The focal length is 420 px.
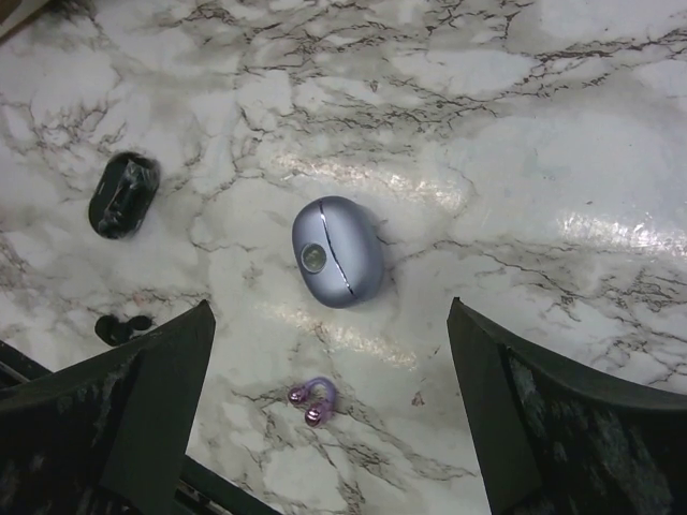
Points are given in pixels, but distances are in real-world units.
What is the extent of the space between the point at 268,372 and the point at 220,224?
104 millimetres

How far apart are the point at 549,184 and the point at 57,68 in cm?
39.1

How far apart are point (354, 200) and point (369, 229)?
0.029m

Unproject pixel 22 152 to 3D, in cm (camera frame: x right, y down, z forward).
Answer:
(-28.6, -9.4, 36.7)

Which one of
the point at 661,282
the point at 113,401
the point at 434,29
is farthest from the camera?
the point at 434,29

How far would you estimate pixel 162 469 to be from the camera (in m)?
0.107

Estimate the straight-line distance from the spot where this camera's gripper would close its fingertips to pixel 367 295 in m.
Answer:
0.080

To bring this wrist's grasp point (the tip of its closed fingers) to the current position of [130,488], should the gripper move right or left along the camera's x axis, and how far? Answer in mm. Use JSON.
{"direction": "left", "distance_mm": 42}

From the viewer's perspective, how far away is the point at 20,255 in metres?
0.368

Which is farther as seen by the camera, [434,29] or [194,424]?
[194,424]

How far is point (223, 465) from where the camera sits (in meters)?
0.287

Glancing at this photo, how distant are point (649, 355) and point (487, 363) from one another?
0.455ft

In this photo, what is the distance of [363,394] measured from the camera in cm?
24.9

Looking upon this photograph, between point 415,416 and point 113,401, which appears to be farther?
point 415,416

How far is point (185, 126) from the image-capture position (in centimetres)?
29.9

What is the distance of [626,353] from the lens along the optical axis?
0.654 feet

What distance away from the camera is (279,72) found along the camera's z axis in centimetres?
27.0

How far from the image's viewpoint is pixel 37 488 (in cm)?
6.6

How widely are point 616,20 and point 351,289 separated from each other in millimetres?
184

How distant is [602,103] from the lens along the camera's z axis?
0.203m

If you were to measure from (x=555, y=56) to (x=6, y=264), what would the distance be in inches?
17.97

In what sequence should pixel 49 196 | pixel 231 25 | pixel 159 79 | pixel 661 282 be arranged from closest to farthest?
pixel 661 282 < pixel 231 25 < pixel 159 79 < pixel 49 196

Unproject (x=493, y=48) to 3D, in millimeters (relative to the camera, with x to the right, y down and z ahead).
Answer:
(78, -112, 222)

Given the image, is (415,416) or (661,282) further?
(415,416)

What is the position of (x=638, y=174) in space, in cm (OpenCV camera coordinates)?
(13.8, -4.1, 19.8)

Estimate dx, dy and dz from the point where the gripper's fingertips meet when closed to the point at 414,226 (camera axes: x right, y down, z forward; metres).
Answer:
(0.045, -0.038, 0.089)

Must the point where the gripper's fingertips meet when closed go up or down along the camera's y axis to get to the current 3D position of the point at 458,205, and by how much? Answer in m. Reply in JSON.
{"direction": "up", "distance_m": 0.049}
